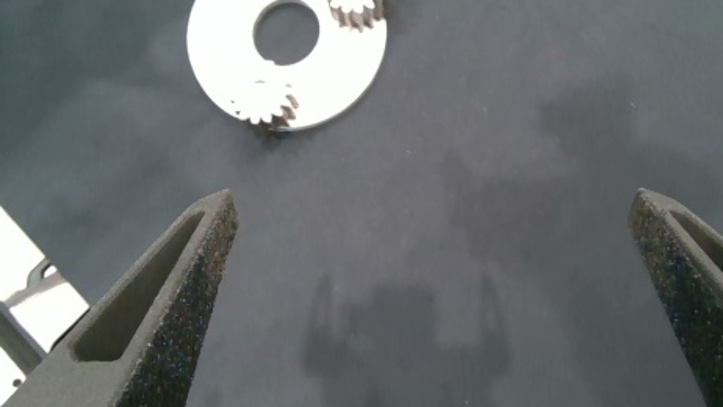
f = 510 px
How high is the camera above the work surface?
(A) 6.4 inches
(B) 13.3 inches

B

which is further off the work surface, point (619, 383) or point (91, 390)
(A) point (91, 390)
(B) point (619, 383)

A

